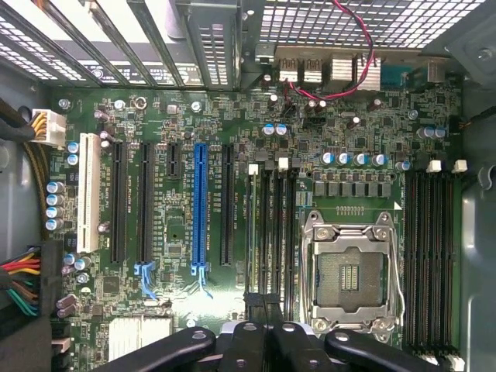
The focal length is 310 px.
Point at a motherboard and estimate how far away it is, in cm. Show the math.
Location: (205, 199)
Edges: (53, 230), (458, 220)
Apparent span = √((458 - 53)² + (230 - 220)²) = 405 px
Physical span ≈ 31.5 cm
Distance = focal length × physical span / apparent span = 310 × 31.5 / 405 = 24.1 cm
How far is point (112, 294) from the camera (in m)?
0.230
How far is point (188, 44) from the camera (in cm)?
16.3
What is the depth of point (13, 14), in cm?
13.9
